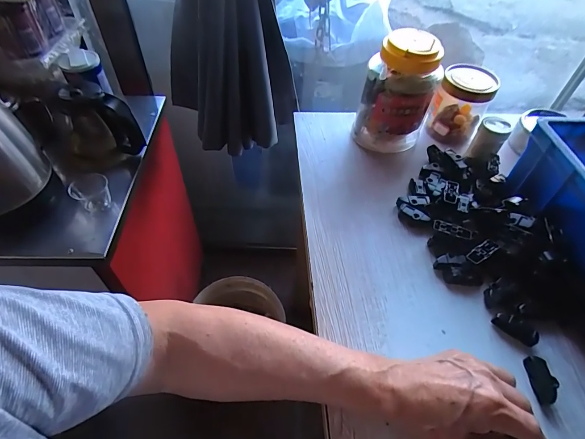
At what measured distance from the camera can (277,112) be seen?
75.9 cm

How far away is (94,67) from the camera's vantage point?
599 mm

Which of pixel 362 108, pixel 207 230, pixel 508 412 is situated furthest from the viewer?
pixel 207 230

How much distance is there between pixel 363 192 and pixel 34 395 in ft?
1.500

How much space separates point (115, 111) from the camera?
0.551 m

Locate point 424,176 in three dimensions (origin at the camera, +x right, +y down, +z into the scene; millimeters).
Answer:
(206, -66, 545)

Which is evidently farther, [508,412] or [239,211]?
[239,211]

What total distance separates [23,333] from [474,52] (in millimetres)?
1354

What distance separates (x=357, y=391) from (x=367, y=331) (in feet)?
0.304

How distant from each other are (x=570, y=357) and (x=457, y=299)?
12.8 cm

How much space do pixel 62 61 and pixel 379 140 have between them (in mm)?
540

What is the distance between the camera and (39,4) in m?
0.532

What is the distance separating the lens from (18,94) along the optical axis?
59.1cm

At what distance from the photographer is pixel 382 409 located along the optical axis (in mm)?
314

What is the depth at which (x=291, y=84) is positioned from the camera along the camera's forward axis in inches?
28.32

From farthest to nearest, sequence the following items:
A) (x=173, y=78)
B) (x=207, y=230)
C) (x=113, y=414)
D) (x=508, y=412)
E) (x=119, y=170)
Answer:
(x=207, y=230) > (x=113, y=414) > (x=173, y=78) > (x=119, y=170) > (x=508, y=412)

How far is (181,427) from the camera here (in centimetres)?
106.7

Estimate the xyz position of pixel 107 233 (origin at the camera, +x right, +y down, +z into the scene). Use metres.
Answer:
(-0.303, 0.023, 0.573)

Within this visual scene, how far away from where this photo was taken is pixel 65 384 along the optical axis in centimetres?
24.7

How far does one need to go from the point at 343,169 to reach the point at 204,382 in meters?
0.383

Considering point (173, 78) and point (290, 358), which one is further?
point (173, 78)

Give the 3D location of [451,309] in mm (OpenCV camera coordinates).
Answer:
(191, 109, 422)

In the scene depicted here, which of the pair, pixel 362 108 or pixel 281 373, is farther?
pixel 362 108
